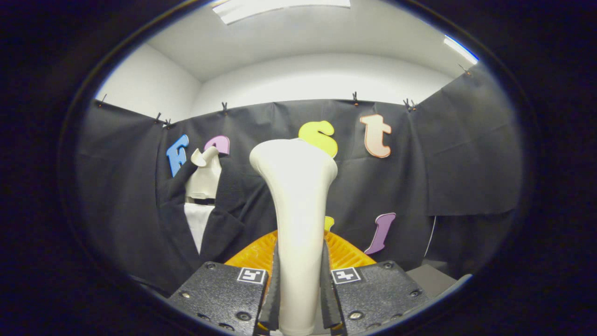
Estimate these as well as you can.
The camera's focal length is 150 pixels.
[request] is the camera less than 1000 mm away from the point at x=380, y=163
[reply] yep
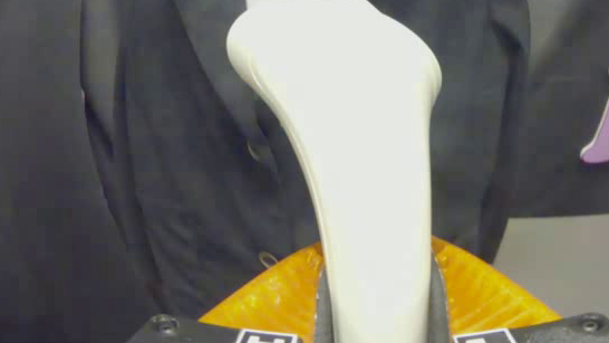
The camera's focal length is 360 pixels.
[request] is the camera less than 500 mm away from the jacket at x=186, y=136
[reply] yep
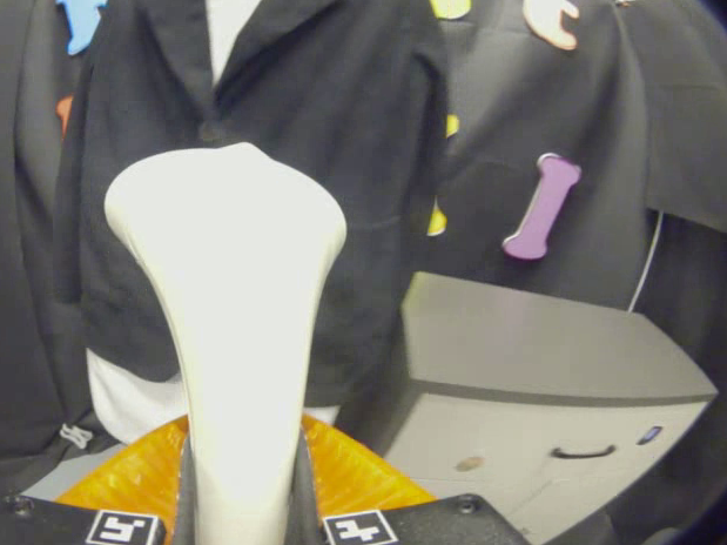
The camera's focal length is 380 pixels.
[request] is the camera less than 200 mm away from the white shirt at x=229, y=14
[reply] nope
